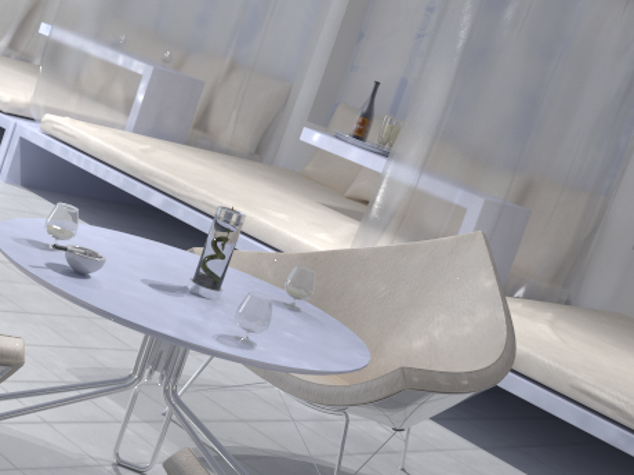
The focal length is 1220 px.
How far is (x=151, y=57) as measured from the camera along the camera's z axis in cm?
647

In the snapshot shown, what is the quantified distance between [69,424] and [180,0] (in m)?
3.75

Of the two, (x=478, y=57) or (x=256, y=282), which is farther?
(x=478, y=57)

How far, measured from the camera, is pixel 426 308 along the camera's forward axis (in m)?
3.55

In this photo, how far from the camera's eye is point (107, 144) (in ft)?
18.3

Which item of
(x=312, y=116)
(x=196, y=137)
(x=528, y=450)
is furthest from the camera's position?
(x=312, y=116)

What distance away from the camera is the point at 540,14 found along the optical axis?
4.95m

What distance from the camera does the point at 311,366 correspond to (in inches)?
90.7

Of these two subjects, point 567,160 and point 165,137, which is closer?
point 567,160

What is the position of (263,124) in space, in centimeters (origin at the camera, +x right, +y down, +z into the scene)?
(-32, -67, 729)

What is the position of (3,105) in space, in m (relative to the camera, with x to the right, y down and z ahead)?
(-1.57, -0.66, 6.03)

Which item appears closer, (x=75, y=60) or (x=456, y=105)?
(x=456, y=105)

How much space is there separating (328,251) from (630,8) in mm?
2449

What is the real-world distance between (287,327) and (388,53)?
197 inches

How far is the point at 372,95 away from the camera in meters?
5.89

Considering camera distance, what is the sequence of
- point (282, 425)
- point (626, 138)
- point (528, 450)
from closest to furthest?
1. point (282, 425)
2. point (528, 450)
3. point (626, 138)

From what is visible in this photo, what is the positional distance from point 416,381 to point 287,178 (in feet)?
12.8

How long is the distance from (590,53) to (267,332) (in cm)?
331

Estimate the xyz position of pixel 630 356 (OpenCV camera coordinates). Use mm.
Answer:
(1176, 444, 4763)

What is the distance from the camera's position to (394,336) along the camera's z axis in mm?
3537

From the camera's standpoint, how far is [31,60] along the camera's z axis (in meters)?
8.61

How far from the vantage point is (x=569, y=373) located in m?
4.06

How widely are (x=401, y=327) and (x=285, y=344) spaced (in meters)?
1.18
